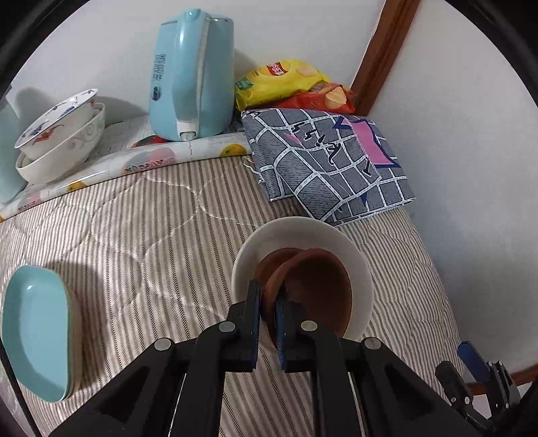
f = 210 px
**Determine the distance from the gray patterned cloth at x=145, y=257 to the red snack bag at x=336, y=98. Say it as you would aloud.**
fourteen inches

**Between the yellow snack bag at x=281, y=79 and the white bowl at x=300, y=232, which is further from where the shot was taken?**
the yellow snack bag

